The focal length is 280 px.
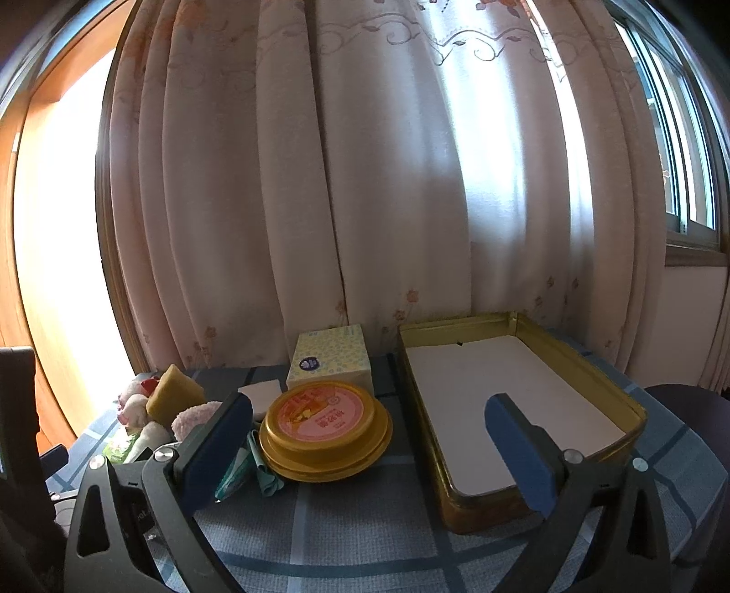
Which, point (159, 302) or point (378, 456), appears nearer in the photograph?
point (378, 456)

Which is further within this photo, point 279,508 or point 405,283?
point 405,283

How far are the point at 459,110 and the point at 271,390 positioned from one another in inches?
17.61

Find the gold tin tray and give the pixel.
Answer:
[634, 406]

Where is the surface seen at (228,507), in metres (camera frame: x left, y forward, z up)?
(0.119, 0.175, -0.168)

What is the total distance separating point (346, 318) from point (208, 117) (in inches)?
13.77

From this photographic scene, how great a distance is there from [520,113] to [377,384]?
0.446 m

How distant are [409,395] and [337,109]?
1.164ft

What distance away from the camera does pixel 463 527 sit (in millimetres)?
143

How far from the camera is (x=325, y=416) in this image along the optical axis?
0.221 m

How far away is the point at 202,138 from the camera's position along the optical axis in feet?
0.849

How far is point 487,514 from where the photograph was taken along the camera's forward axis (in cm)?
13.6

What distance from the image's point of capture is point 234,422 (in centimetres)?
8.8

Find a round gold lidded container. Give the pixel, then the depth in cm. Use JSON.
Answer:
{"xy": [326, 429], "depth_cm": 20.6}

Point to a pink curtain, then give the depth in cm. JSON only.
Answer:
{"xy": [365, 183], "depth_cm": 32.2}

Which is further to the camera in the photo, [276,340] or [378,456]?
[276,340]

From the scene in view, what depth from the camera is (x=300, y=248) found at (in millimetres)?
343

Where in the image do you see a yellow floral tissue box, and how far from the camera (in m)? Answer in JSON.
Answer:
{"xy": [332, 357], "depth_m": 0.321}

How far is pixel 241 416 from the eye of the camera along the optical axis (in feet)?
0.305

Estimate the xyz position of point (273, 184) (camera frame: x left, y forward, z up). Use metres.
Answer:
(0.113, 0.303, 0.159)

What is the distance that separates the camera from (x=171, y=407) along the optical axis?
9.48 inches
